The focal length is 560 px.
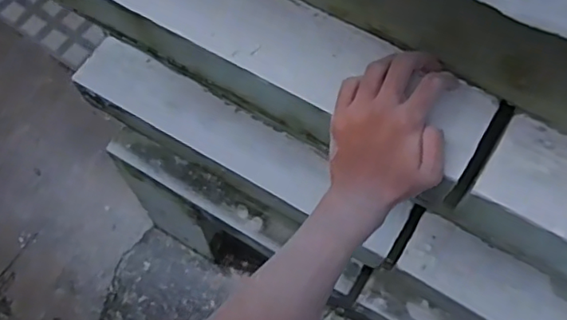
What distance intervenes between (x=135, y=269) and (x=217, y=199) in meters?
0.56

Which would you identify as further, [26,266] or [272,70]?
[26,266]

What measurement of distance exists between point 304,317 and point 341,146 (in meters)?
0.15

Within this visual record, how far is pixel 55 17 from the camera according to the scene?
1813mm

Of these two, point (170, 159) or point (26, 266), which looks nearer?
point (170, 159)

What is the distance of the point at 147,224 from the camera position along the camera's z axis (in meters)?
1.56

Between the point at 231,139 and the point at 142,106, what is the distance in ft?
0.48

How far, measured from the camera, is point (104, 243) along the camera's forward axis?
154.2 centimetres

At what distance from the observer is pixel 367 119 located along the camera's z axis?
0.47 meters

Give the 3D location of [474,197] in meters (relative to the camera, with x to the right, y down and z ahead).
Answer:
(0.162, 0.033, 0.500)

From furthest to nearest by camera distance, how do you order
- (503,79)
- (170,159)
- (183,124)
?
(170,159) > (183,124) > (503,79)

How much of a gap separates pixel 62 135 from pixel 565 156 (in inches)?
57.90

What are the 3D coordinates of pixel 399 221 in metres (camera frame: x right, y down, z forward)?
(0.151, 0.082, 0.756)

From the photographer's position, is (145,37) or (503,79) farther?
(145,37)

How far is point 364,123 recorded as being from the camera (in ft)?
1.55

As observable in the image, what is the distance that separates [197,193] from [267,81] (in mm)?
558

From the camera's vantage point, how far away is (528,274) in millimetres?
744

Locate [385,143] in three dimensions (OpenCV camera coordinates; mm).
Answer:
(82, -13, 472)

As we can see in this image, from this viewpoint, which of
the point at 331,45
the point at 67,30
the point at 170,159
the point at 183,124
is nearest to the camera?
the point at 331,45

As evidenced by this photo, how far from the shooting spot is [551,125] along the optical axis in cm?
51.2

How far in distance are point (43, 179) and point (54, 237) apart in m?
0.18

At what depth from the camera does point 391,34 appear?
0.52 m

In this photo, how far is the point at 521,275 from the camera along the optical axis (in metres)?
0.74
